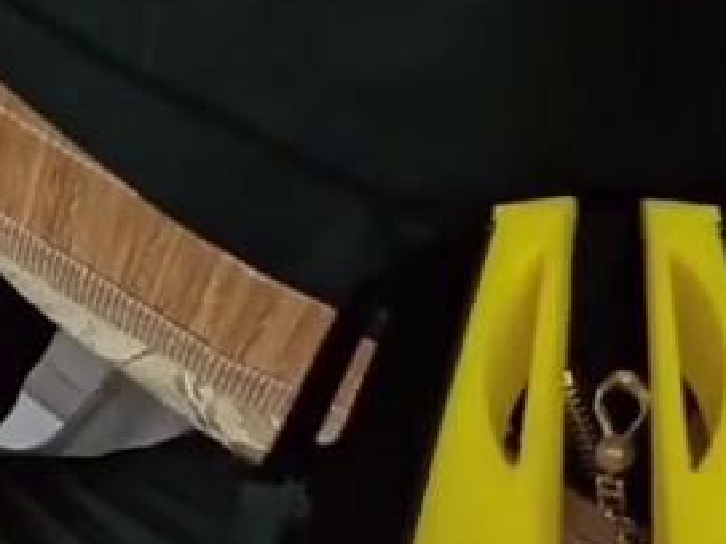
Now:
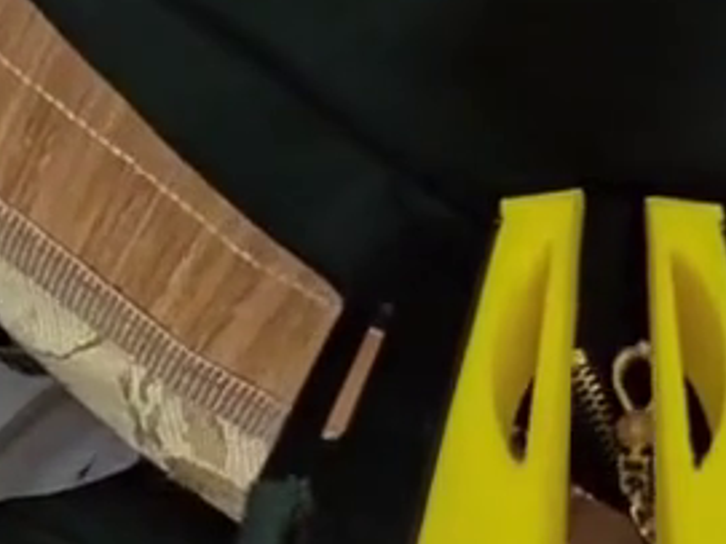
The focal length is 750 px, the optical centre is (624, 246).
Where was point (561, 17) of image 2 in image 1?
[517, 53]
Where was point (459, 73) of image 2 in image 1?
[425, 115]
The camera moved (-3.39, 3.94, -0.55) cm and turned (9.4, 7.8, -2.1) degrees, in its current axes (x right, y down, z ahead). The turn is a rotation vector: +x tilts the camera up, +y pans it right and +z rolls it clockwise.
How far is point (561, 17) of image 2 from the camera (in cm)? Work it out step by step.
In image 1: (517, 53)
Lens distortion: small
Without the rotation = (517, 53) rotated by (-9.4, -7.8, 2.1) degrees = (420, 171)
Shift in y = 171 - 17 = 154 px
Pixels from centre = 171 - 246 = -75 px
Depth = (focal length · move down - pixels from centre · move ahead) / shift = (750 · 3.94 - (-75) · (-0.55)) / 154 = (2955 - 41.25) / 154 = 2913.75 / 154 = 18.9 cm
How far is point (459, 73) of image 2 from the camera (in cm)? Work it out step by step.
In image 1: (425, 115)
Lens distortion: small
Without the rotation = (425, 115) rotated by (-9.4, -7.8, 2.1) degrees = (318, 227)
Shift in y = 227 - 73 = 154 px
Pixels from centre = 227 - 246 = -19 px
Depth = (focal length · move down - pixels from centre · move ahead) / shift = (750 · 3.94 - (-19) · (-0.55)) / 154 = (2955 - 10.45) / 154 = 2944.55 / 154 = 19.1 cm
